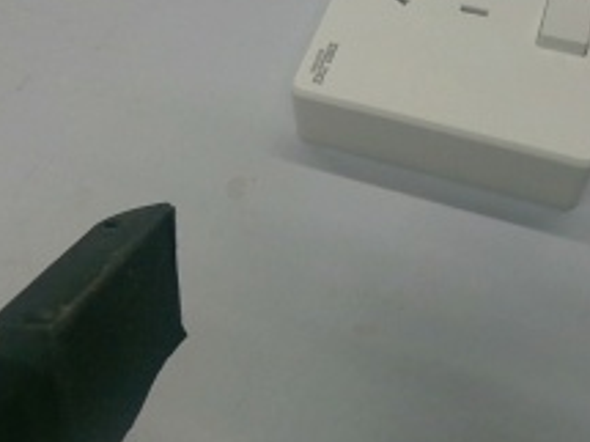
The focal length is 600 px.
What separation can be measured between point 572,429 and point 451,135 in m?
0.08

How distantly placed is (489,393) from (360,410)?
1.28 inches

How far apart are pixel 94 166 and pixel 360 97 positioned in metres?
0.09

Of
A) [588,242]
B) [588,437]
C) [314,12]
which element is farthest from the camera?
[314,12]

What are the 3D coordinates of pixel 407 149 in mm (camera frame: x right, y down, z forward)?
(32, -21, 168)

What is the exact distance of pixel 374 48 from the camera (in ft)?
0.55

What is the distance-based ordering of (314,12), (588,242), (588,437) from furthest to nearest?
(314,12)
(588,242)
(588,437)

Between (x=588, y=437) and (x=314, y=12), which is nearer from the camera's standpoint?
(x=588, y=437)

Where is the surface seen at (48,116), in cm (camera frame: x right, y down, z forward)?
(-8.1, -3.5, 20.4)

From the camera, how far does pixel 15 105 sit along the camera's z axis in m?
0.21

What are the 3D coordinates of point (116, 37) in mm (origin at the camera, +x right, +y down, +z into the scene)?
(-63, -66, 217)

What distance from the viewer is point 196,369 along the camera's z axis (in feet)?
0.53

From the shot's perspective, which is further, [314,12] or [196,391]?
[314,12]

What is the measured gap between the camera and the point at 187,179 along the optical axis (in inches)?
7.34

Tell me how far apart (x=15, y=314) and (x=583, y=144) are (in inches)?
5.24

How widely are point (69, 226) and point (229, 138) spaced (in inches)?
2.14

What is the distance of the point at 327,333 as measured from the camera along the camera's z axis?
0.524ft

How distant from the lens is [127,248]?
8.4 cm

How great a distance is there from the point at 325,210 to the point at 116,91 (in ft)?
0.28

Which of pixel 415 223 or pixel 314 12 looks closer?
pixel 415 223

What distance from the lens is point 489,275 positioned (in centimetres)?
16.0

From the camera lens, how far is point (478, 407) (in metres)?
0.15

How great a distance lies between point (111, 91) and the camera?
0.674 ft
